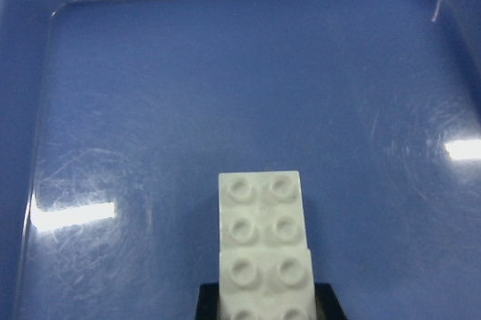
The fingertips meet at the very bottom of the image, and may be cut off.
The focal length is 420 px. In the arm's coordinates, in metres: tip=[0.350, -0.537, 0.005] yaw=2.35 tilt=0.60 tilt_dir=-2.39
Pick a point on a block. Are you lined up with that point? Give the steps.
Block: at (267, 305)
Going straight down, the gripper lands at: (266, 313)
Offset right in the image ≈ -0.001 m
Offset up in the image ≈ 0.000 m
Image right, in the arm's axes = (cos(yaw), sin(yaw)) = (cos(2.35), sin(2.35)) = (-0.703, 0.711)
Image up, in the arm's axes = (-sin(yaw), cos(yaw)) = (-0.711, -0.703)
Move = offset right × image right + offset up × image up = -0.001 × (-0.703, 0.711) + 0.000 × (-0.711, -0.703) = (0.001, -0.001) m
Goal = tip + move = (0.350, -0.537) + (0.001, -0.001) = (0.351, -0.538) m
Distance to move = √(0.001² + (-0.001)²) = 0.001 m
Lined up (within 0.02 m)? 0.001 < 0.02, so yes
